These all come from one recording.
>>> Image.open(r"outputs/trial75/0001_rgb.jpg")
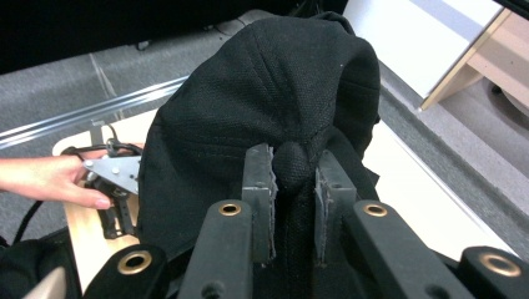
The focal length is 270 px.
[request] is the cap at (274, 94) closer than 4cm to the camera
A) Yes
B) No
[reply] B
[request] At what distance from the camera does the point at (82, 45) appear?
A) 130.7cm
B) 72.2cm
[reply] A
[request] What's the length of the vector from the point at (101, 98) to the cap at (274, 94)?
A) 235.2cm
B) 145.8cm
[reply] B
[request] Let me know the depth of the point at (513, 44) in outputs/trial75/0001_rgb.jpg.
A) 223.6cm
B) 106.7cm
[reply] B
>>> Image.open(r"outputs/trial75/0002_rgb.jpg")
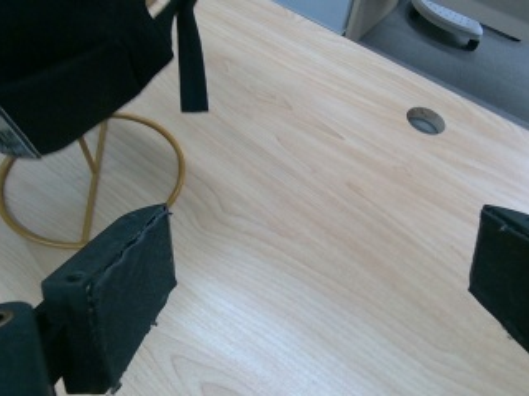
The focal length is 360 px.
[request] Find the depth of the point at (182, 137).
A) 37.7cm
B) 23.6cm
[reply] A
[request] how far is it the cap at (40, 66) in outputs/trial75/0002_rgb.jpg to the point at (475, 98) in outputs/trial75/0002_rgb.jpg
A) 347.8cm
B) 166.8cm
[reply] B
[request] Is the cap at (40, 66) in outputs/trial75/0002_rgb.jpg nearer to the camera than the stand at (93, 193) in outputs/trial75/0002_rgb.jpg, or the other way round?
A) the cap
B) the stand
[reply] A
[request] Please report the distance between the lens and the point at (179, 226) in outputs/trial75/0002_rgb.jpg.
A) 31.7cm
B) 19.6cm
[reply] A
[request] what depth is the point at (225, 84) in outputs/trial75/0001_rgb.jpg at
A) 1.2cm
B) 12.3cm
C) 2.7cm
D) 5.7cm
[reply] B
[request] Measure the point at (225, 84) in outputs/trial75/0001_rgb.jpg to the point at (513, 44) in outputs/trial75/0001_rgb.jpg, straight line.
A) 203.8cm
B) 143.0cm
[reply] B
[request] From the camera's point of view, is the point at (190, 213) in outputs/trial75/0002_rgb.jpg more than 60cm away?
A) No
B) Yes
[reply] A
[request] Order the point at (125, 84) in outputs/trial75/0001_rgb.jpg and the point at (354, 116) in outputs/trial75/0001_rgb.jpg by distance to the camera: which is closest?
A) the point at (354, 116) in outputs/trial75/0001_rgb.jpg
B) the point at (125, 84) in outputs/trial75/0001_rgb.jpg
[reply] A
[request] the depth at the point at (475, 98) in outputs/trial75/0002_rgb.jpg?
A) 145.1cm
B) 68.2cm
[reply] A
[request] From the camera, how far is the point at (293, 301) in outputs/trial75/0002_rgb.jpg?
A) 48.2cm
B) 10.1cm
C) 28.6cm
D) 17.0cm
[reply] C
